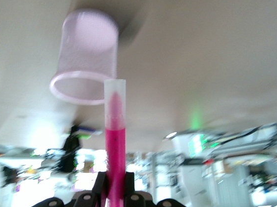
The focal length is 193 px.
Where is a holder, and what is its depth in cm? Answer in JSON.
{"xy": [87, 50], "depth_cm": 24.0}
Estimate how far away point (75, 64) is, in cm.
23.2
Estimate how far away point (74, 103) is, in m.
0.551
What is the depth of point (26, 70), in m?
0.382
